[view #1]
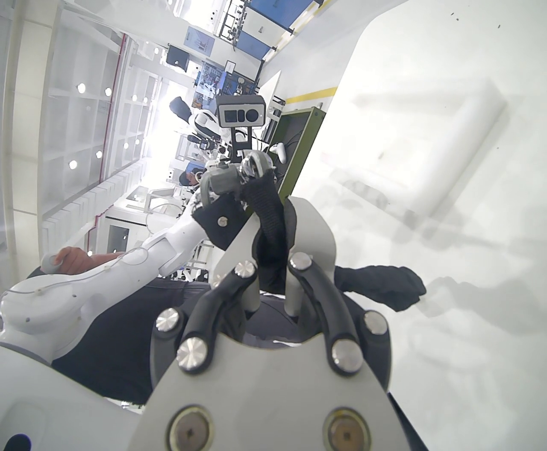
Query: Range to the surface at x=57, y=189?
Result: 3.714 m
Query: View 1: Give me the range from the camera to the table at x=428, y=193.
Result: 0.241 m
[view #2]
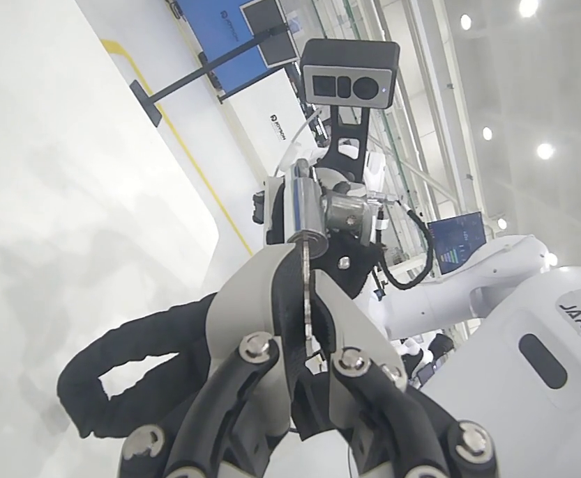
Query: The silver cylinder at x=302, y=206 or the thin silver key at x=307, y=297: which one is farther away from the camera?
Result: The silver cylinder
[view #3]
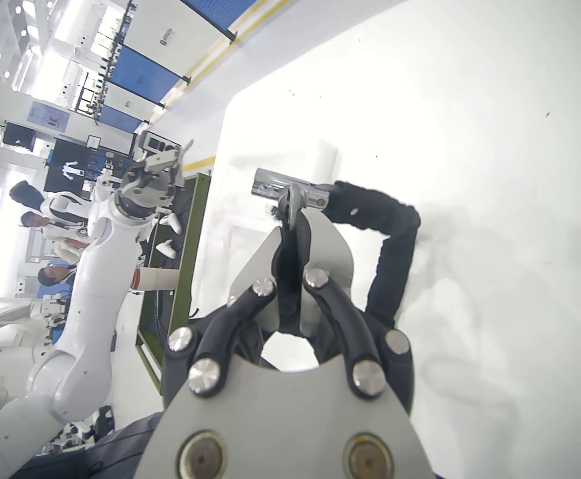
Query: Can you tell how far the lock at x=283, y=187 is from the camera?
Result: 0.138 m
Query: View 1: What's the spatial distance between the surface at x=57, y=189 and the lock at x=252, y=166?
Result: 5.576 m
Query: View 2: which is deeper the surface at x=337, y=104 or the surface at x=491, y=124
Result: The surface at x=491, y=124
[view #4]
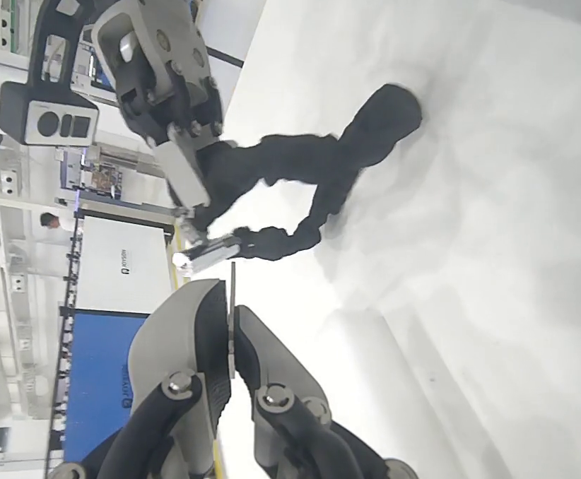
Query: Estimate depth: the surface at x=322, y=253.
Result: 0.368 m
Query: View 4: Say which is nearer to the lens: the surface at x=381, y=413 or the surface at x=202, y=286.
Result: The surface at x=202, y=286
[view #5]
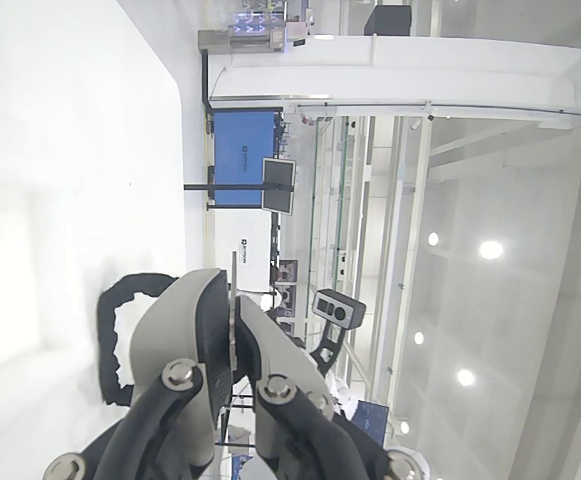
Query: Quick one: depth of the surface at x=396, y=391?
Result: 5.824 m
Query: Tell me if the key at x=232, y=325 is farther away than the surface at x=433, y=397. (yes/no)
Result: No
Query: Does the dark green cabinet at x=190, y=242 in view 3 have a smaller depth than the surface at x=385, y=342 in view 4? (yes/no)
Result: No
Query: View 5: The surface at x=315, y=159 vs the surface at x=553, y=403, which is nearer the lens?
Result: The surface at x=553, y=403
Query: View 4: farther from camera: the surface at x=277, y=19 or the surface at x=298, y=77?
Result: The surface at x=277, y=19
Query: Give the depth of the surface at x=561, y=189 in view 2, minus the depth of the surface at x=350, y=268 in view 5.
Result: -2.009 m
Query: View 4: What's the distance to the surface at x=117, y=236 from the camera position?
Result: 3.445 m
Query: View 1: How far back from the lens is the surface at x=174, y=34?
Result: 4.558 m
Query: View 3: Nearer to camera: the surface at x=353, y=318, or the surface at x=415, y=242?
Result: The surface at x=353, y=318
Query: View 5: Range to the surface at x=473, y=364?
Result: 4.874 m
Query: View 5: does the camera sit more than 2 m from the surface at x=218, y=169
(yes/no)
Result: Yes
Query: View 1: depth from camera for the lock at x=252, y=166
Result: 0.111 m
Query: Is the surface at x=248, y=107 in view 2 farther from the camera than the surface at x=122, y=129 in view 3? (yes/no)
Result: No
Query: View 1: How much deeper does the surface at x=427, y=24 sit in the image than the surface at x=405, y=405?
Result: 0.094 m
